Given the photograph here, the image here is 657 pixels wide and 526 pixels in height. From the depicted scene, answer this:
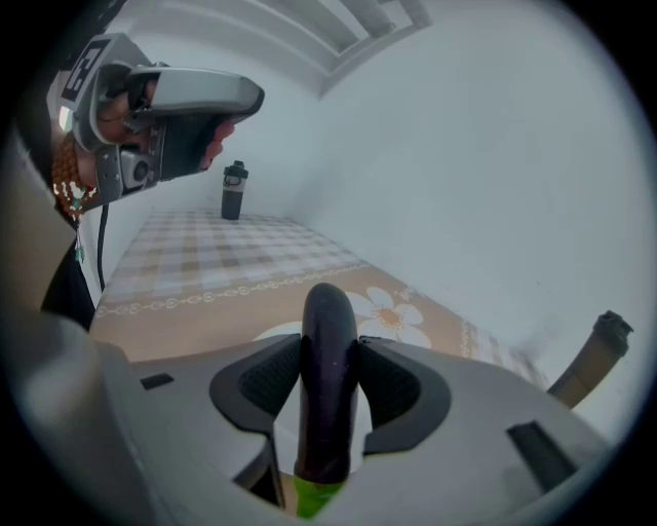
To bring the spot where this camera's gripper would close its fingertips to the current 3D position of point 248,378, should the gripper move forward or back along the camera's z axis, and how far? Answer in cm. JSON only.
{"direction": "back", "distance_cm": 5.3}

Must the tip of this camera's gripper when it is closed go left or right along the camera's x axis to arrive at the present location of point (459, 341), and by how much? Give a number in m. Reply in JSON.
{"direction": "right", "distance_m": 0.263}

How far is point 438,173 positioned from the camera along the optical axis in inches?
13.51

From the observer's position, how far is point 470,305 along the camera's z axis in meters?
0.305

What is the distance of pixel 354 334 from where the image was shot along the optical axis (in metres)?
0.107

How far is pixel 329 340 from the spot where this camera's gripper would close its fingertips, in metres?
0.010

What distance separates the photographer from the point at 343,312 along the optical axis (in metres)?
0.112

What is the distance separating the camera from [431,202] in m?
0.367

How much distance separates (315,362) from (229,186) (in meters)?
0.661

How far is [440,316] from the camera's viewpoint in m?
0.298

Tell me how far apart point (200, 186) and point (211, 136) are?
684mm

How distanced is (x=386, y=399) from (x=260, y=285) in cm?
22.6

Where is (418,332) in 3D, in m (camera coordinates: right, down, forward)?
(0.155, 0.125, 0.235)

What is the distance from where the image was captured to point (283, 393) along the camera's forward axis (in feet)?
0.267

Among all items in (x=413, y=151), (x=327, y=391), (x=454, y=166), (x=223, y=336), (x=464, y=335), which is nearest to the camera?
(x=327, y=391)

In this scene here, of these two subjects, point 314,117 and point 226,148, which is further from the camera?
point 314,117

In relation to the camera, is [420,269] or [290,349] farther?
[420,269]

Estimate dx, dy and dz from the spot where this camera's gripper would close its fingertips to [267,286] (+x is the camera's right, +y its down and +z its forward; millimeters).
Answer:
(-93, -12, 132)

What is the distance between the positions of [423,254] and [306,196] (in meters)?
0.598

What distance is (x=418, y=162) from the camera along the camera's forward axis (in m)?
0.378

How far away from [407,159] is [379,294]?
0.414 meters

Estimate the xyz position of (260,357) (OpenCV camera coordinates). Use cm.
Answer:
(-3.6, 5.0, 6.9)

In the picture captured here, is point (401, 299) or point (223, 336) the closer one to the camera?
point (223, 336)

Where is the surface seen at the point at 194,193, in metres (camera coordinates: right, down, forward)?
(-0.602, -0.300, 0.532)

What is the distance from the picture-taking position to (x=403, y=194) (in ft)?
1.381

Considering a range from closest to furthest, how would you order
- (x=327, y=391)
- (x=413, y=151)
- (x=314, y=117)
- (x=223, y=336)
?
(x=327, y=391)
(x=223, y=336)
(x=413, y=151)
(x=314, y=117)

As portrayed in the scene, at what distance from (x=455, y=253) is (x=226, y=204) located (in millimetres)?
786
